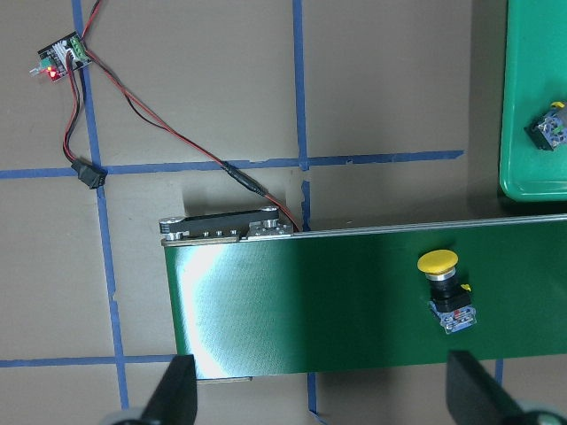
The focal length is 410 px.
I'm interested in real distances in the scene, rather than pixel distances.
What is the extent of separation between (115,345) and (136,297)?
0.231ft

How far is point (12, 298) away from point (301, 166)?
39.0 cm

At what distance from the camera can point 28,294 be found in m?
0.504

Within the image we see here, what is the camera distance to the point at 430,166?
18.73 inches

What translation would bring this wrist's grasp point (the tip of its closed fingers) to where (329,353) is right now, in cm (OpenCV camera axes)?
(3.3, 9.0, 27.4)

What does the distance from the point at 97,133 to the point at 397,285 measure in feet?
1.224

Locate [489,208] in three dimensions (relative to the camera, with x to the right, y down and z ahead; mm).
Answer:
(240, -7, 485)

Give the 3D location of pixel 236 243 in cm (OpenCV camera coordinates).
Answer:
(-5.1, 3.0, 41.7)

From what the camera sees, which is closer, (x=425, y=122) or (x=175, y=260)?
(x=175, y=260)

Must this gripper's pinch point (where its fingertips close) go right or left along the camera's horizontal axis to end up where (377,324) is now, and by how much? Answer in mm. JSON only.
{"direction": "right", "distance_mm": 84}

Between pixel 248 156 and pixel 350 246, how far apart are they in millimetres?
158

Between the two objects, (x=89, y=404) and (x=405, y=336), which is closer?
(x=405, y=336)

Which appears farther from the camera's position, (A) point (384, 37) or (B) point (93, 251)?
(B) point (93, 251)

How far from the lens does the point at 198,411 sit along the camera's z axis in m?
0.530

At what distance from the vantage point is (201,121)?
467 mm

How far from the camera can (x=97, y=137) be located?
0.471 m

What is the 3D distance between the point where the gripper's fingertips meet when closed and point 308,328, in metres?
0.277

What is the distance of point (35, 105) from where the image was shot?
1.524 feet

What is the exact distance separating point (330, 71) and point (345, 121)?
58 millimetres

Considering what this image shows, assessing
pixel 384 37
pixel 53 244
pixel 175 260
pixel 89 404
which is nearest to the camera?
pixel 175 260

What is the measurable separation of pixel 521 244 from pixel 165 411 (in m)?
0.410

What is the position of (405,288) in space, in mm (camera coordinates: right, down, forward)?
(123, 76, 424)

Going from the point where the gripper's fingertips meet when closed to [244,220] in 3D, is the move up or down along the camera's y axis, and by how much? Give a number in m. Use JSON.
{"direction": "up", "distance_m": 0.050}

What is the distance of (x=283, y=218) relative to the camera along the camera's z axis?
0.484 metres

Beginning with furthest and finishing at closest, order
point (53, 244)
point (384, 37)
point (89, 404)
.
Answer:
point (89, 404) > point (53, 244) > point (384, 37)

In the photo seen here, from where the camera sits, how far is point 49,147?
47.3cm

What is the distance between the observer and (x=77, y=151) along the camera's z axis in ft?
1.553
